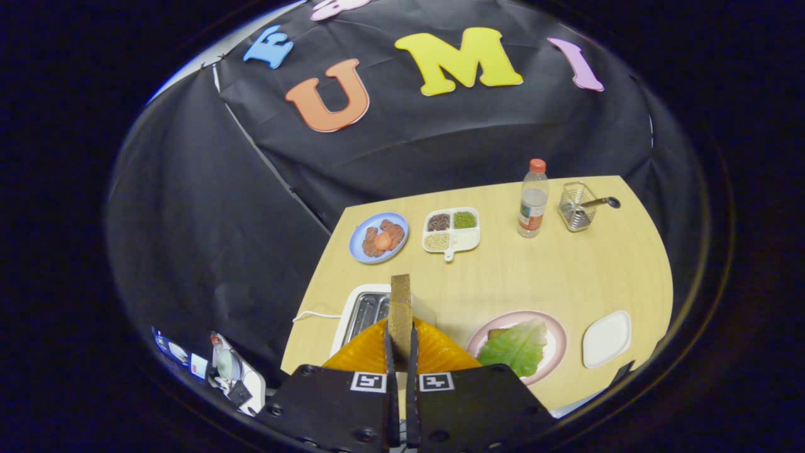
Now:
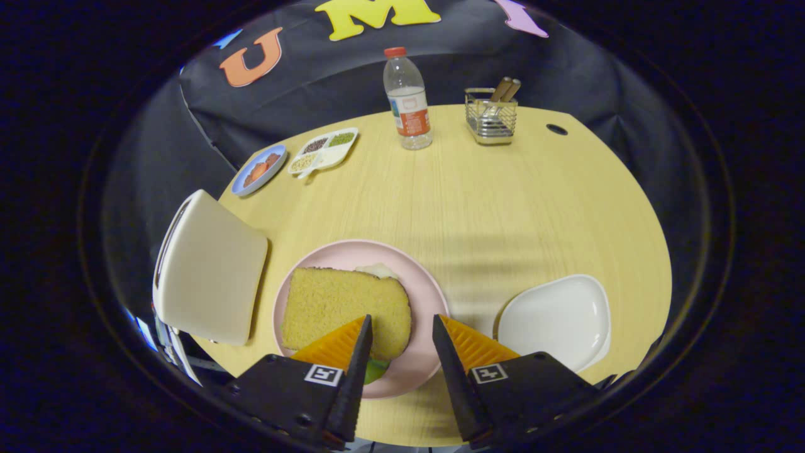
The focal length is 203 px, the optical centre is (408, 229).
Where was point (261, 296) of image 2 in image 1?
hidden
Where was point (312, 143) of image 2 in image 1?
[432, 218]
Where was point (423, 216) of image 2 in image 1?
[546, 291]
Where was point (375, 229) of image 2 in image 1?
[520, 302]
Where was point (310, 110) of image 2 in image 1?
[406, 173]
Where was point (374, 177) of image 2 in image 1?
[509, 262]
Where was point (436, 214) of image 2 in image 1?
[553, 290]
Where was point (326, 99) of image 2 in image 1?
[422, 164]
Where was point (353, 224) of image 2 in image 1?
[505, 299]
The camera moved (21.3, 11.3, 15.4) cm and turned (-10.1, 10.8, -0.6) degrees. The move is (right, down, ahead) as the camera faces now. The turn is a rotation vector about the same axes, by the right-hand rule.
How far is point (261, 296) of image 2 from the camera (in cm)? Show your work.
Match in image 1: hidden, so can't triangulate
Depth ≈ 24.6 cm
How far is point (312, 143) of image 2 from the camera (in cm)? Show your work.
Match in image 1: (432, 218)
Lens distortion: too large to triangulate
Depth ≈ 44.1 cm
